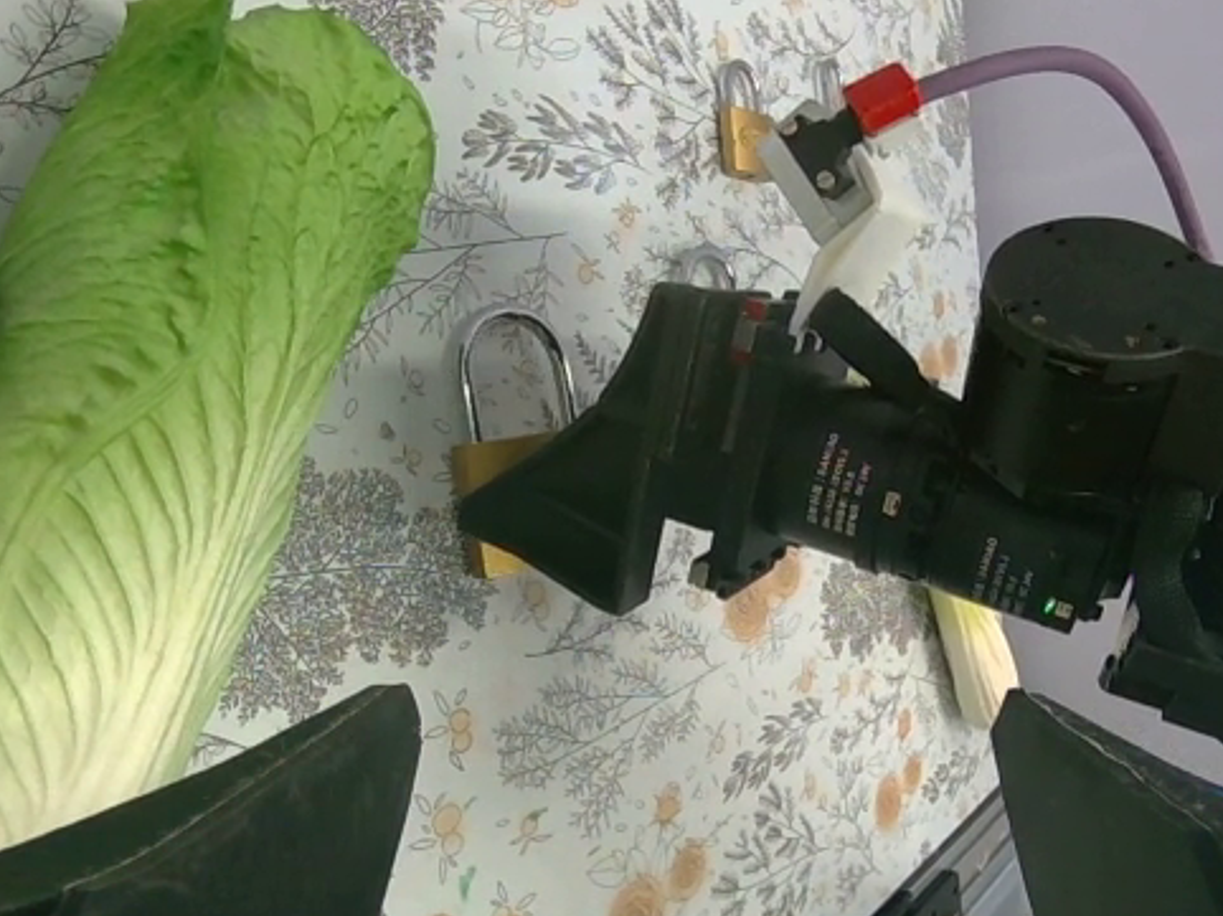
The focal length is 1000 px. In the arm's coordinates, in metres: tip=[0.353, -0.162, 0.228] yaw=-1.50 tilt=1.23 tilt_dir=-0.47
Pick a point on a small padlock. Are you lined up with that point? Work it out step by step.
Small padlock: at (732, 95)
Where the gripper would land if lowered straight down: (219, 690)
Error right in the picture ≈ 0.283 m
Error up in the picture ≈ 0.295 m
Picture right, in the arm's axes = (cos(yaw), sin(yaw)) = (cos(-1.50), sin(-1.50)) = (0.071, -0.997)
Picture up, in the arm's axes = (-sin(yaw), cos(yaw)) = (0.997, 0.071)
Move = error right * picture right + error up * picture up = 0.283 * (0.071, -0.997) + 0.295 * (0.997, 0.071) = (0.314, -0.261) m
Goal = tip + move = (0.353, -0.162) + (0.314, -0.261) = (0.667, -0.423) m
Length of the move = sqrt(0.314^2 + (-0.261)^2) = 0.408 m
Lined up (within 0.02 m)? 0.408 >= 0.02, so no
